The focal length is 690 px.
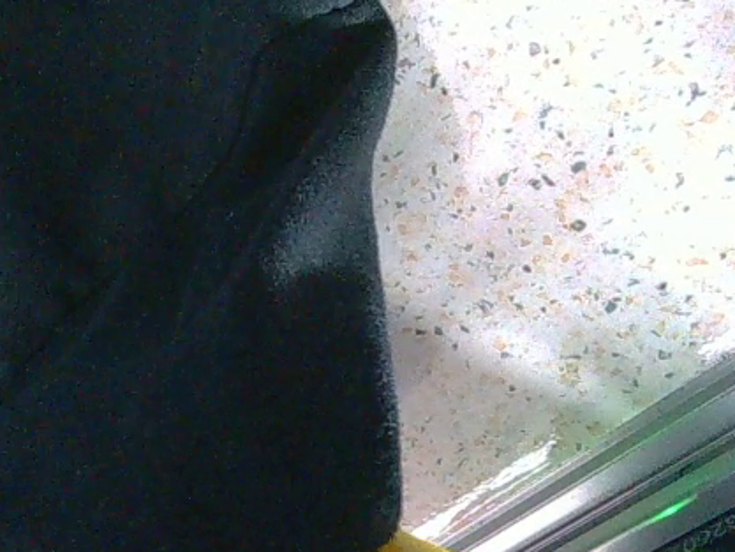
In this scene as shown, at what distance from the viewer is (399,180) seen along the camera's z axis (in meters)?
0.205

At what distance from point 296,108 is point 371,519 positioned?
14.0cm

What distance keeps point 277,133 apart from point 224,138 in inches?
0.72

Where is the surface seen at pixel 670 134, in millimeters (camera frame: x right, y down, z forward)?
(78, -36, 186)

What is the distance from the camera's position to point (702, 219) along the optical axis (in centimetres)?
18.7

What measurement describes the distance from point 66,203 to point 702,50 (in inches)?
7.40

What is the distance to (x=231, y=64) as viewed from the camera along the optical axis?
20.2 centimetres

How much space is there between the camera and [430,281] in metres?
0.208

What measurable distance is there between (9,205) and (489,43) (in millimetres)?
155

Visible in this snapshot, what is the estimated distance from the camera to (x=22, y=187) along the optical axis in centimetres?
21.4

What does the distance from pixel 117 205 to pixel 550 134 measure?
0.133m

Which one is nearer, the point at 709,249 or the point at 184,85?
the point at 709,249

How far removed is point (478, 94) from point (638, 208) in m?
0.053

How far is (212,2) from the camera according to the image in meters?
0.200

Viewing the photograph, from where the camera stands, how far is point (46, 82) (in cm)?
21.5

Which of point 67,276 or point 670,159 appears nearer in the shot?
point 670,159

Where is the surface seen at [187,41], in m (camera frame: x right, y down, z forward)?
(-0.054, -0.071, 0.205)

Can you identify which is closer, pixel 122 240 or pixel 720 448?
pixel 720 448

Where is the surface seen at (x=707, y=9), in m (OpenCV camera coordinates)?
(0.084, -0.066, 0.179)

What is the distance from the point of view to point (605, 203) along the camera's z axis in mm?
192

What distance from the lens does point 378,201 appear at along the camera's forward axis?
0.208m
